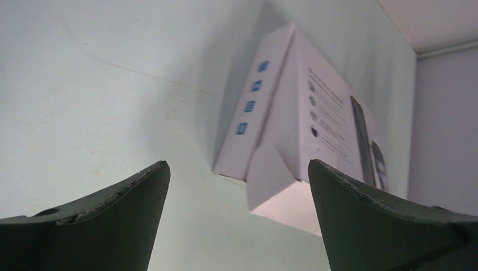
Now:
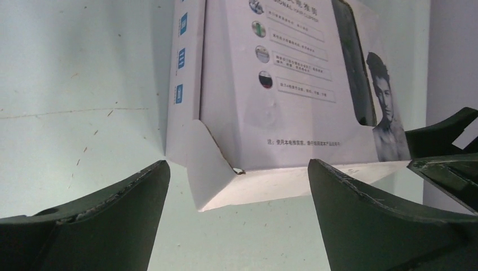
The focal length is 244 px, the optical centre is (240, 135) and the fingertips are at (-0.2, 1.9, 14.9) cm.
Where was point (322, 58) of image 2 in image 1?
[344, 132]
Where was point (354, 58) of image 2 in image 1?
[362, 140]
